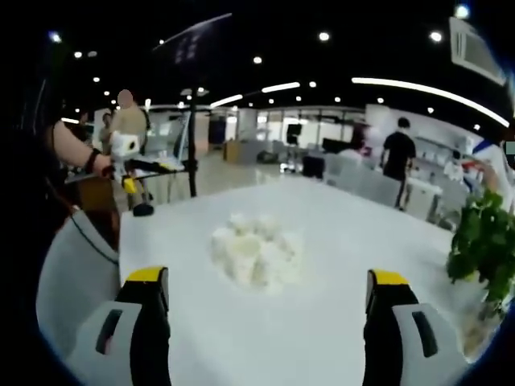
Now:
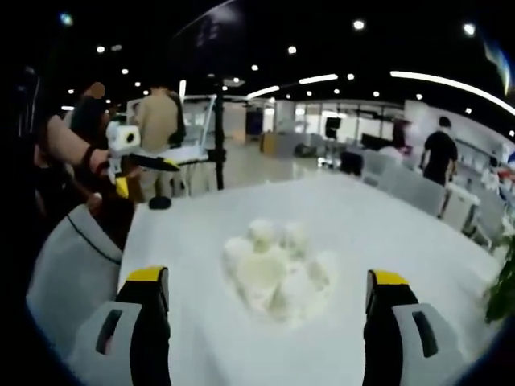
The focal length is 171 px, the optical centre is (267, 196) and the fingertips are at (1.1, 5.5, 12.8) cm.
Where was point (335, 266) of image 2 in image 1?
[306, 252]
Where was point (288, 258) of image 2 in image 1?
[265, 248]
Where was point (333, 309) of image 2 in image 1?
[307, 285]
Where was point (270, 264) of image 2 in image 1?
[250, 254]
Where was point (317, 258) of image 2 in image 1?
[291, 246]
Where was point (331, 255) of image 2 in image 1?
[304, 243]
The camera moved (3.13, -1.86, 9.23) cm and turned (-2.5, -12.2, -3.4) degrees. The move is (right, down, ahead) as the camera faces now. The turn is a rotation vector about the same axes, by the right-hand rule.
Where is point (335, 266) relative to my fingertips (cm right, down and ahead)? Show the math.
Same point in image 1: (306, 252)
Lens distortion: too large to triangulate
Estimated depth: about 25.1 cm
Right of the camera: about 11.3 cm
Down from the camera: about 11.6 cm
Offset = (right, down, depth) - fingertips = (11.3, 11.6, 25.1) - (1.1, 5.5, 12.8) = (10.2, 6.1, 12.3) cm
Between the fingers? no
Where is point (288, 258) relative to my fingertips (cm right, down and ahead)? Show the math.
Same point in image 1: (265, 248)
Lens distortion: too large to triangulate
Estimated depth: about 29.3 cm
Right of the camera: about 3.9 cm
Down from the camera: about 11.2 cm
Offset = (right, down, depth) - fingertips = (3.9, 11.2, 29.3) - (1.1, 5.5, 12.8) = (2.8, 5.7, 16.5) cm
Between the fingers? no
